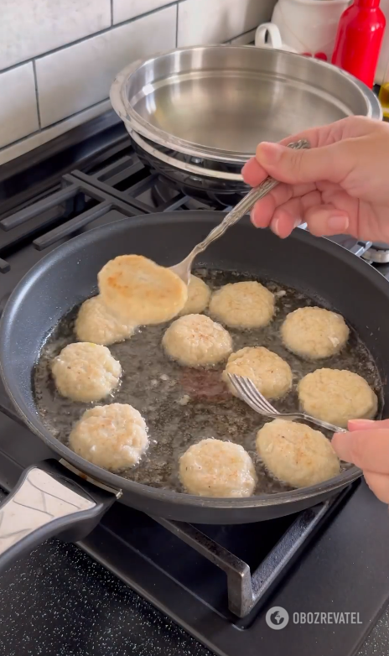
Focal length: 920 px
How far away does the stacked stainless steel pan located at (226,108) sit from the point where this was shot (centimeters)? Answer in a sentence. The camera sees the stacked stainless steel pan located at (226,108) at a depth of 83.3 centimeters.
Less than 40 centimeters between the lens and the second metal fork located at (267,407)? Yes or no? no
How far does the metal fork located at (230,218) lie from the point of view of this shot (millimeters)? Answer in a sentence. The metal fork located at (230,218) lies at roughly 641 millimeters from the camera.
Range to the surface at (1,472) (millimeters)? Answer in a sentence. The surface at (1,472) appears at a camera distance of 594 millimeters.
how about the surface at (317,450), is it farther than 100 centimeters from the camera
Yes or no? no
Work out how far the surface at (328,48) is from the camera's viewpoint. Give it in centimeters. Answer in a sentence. In this image, the depth of the surface at (328,48) is roughly 94.8 centimeters.
